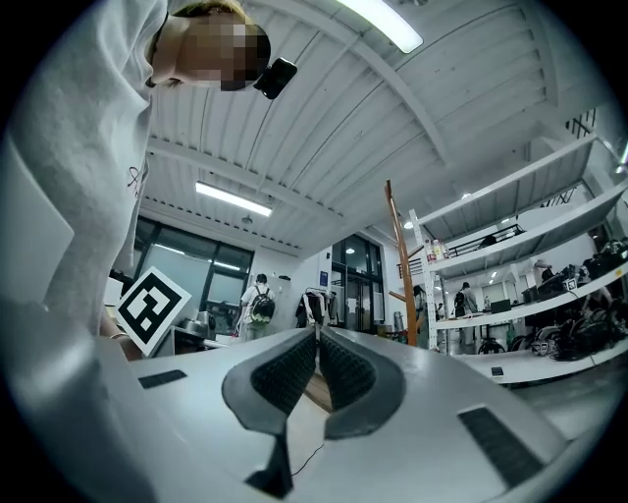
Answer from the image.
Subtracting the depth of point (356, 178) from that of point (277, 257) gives 1.78 m.
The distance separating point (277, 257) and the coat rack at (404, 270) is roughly 3.42 m.
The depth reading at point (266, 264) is 3.48 m.
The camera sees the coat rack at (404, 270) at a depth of 0.51 m.
